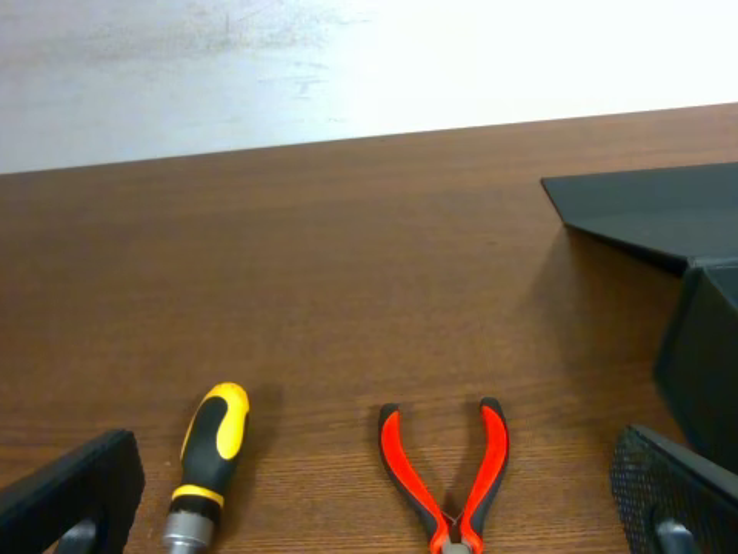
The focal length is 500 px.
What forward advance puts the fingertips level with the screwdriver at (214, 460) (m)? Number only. 0.109
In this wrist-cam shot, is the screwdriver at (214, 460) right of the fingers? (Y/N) N
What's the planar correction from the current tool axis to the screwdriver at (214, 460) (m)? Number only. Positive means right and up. (-0.080, -0.115)
